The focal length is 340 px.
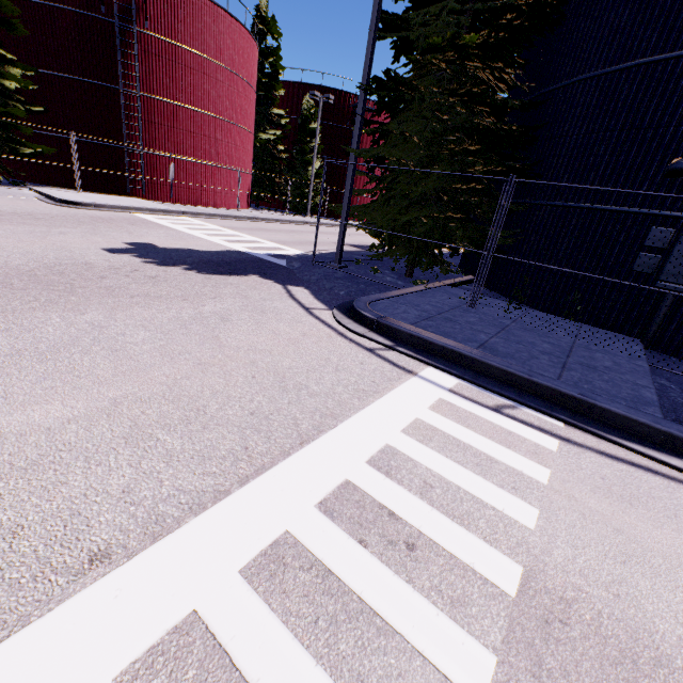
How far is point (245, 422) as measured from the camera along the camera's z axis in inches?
136

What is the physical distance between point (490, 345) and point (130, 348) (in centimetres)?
564

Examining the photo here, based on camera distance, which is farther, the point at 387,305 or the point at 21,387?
the point at 387,305

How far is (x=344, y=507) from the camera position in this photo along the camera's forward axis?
8.83ft

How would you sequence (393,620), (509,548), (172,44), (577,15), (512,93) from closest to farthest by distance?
(393,620) → (509,548) → (577,15) → (512,93) → (172,44)

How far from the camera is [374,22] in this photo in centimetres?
908

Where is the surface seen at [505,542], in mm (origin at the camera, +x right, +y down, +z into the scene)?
(1260, 1547, 2627)

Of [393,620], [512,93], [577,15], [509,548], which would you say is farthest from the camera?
[512,93]

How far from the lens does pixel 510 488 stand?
3.19 m

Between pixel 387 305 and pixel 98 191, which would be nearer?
pixel 387 305

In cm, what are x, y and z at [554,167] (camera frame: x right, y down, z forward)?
(609, -499, 977)

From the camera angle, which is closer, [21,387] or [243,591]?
[243,591]

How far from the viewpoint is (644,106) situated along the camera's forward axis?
7.83m

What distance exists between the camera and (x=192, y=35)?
836 inches

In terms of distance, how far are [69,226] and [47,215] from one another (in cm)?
247

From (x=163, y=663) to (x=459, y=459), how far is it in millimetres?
2753

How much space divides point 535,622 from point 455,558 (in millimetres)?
540

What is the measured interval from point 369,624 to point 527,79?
1520 centimetres

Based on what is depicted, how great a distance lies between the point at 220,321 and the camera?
5.79 metres

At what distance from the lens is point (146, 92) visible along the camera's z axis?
2088cm

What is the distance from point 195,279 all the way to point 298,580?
7.21 meters

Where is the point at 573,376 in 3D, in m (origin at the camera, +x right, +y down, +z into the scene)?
(3.63, 0.54, 5.34)

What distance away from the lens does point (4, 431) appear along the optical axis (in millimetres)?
2850
